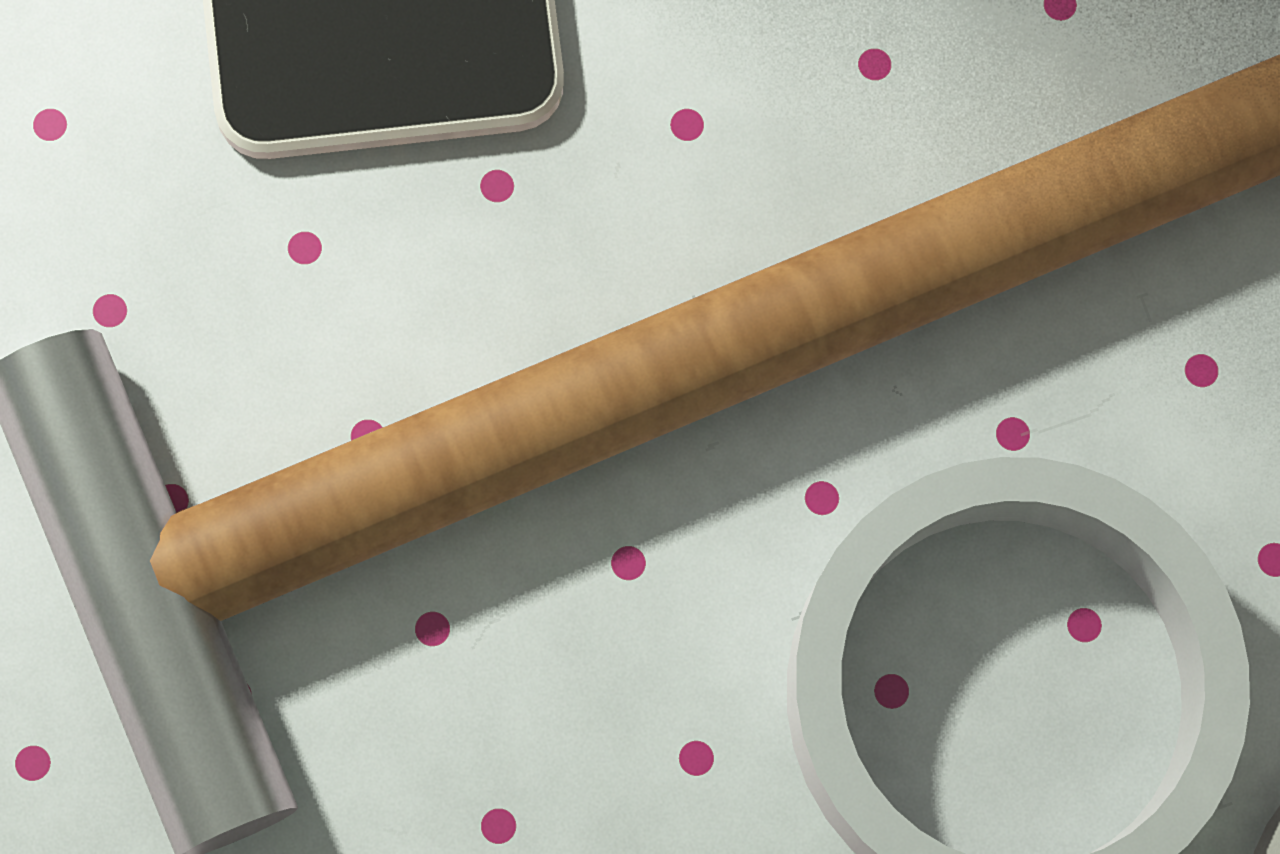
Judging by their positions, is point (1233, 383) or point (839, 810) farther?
point (1233, 383)

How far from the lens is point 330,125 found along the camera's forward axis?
69.9 cm

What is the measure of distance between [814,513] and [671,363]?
49 millimetres

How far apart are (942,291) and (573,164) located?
0.088m

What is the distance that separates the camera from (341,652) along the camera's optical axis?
68.4cm

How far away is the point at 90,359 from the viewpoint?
67.2cm

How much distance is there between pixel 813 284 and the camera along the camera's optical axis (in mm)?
678

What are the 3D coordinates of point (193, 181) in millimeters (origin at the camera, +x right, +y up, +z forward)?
(-98, 54, 703)

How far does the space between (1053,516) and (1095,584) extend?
0.067 ft

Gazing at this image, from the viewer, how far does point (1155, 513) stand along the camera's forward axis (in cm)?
67.2

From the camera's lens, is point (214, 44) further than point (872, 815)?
Yes

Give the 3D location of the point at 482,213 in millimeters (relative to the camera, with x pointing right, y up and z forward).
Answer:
(-35, 47, 704)

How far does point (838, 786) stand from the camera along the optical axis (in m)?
0.658

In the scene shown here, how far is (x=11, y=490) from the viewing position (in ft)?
2.258

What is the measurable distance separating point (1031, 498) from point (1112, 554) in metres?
0.030

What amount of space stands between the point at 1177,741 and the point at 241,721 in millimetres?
199

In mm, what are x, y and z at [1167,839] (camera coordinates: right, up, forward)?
(109, -85, 658)

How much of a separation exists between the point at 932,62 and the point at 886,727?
150 mm

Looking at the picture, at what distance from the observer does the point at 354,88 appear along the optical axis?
0.700 meters

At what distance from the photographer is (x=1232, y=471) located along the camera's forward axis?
2.293 ft
